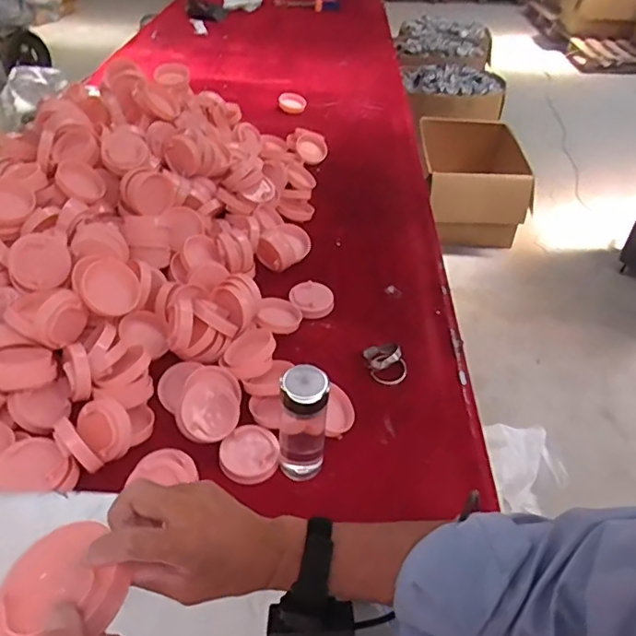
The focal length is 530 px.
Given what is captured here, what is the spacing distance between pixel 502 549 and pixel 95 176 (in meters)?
1.14

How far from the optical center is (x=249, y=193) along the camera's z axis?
1395 mm

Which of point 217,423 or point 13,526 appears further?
point 217,423

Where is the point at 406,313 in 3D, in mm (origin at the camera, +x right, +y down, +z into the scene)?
(199, -9, 1190)

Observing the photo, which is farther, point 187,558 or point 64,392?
point 64,392

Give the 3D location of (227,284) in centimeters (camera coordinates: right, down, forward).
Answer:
(-17.8, -6.6, 104.3)

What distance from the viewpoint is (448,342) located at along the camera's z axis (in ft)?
3.69

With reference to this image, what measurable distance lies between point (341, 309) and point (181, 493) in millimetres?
805

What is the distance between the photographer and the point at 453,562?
1.293 feet

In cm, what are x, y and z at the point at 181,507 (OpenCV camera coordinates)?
(-9.9, 13.8, 38.6)

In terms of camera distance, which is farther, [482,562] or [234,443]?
[234,443]

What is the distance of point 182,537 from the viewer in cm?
37.2

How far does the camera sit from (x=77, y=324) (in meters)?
0.90

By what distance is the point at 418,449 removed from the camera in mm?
916

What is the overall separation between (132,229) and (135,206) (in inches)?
3.69

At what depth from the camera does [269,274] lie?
128.2cm

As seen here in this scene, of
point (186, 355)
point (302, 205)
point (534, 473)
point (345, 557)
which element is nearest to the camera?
point (345, 557)

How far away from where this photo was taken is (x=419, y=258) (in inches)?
53.01

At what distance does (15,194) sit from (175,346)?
0.47 m

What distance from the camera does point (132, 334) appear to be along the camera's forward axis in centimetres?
102.4

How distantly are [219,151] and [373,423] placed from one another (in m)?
0.84

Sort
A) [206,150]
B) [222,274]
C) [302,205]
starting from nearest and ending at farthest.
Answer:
[222,274] → [206,150] → [302,205]

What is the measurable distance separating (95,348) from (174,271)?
0.28 metres
